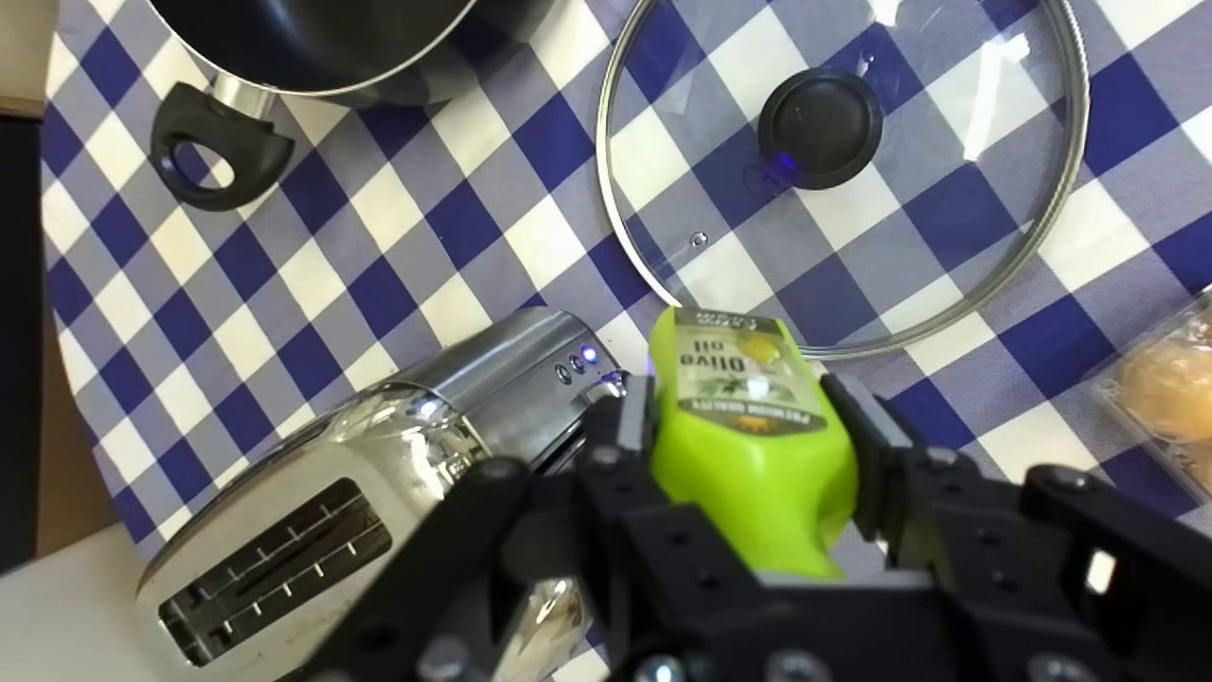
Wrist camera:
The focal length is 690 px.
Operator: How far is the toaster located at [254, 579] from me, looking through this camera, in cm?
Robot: approx. 34.2 cm
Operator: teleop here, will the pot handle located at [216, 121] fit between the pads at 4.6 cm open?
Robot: no
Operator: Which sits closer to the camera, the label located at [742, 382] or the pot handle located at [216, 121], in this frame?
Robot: the label
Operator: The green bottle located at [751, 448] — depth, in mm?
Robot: approx. 135 mm
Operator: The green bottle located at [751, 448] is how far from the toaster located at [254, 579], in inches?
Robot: approx. 12.0 in
